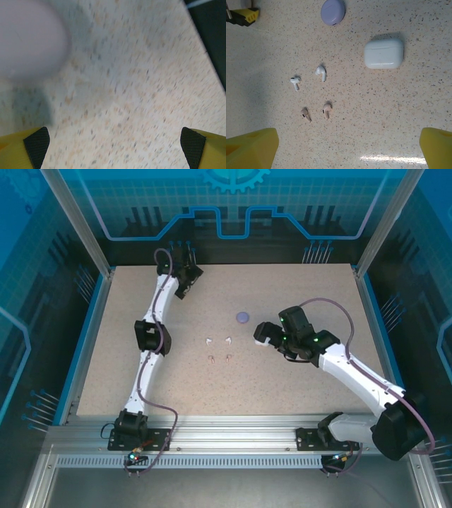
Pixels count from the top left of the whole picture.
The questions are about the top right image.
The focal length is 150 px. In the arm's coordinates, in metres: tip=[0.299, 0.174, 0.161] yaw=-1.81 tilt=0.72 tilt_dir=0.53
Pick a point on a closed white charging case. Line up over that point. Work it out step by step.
Closed white charging case: pixel (384, 54)
Spot straight below the gripper: (400, 106)
Gap right in the image ≈ -0.017 m
Gap up in the image ≈ 0.077 m
Image right, in the arm's axes = (cos(yaw), sin(yaw)) = (cos(-1.81), sin(-1.81)) = (-0.237, -0.972)
Image up, in the arm's axes = (-sin(yaw), cos(yaw)) = (0.972, -0.237)
Move = gap right × image right + gap up × image up = -0.017 × (-0.237, -0.972) + 0.077 × (0.972, -0.237) = (0.079, -0.002) m
New position = tip + move = (0.299, 0.174) + (0.079, -0.002) = (0.378, 0.172) m
Length of the move = √(0.079² + (-0.002)²) = 0.079 m
Lined up to begin with (within 0.02 m)? 0.079 ≥ 0.02, so no
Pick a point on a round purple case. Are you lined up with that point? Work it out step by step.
Round purple case: pixel (333, 11)
Spot straight below the gripper: (400, 106)
Gap right in the image ≈ -0.107 m
Gap up in the image ≈ 0.166 m
Image right, in the arm's axes = (cos(yaw), sin(yaw)) = (cos(-1.81), sin(-1.81)) = (-0.237, -0.972)
Image up, in the arm's axes = (-sin(yaw), cos(yaw)) = (0.972, -0.237)
Move = gap right × image right + gap up × image up = -0.107 × (-0.237, -0.972) + 0.166 × (0.972, -0.237) = (0.187, 0.065) m
New position = tip + move = (0.299, 0.174) + (0.187, 0.065) = (0.486, 0.239) m
Length of the move = √(0.187² + 0.065²) = 0.198 m
Lined up (within 0.02 m)? 0.198 ≥ 0.02, so no
